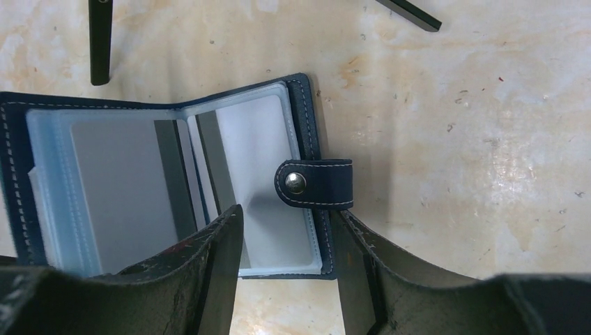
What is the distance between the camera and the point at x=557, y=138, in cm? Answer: 11.8 cm
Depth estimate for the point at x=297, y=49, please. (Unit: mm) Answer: 145 mm
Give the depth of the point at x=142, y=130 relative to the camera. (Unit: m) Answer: 0.142 m
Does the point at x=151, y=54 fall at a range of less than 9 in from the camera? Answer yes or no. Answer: yes
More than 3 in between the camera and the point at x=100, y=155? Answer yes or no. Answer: yes
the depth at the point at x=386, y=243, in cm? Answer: 9.6 cm
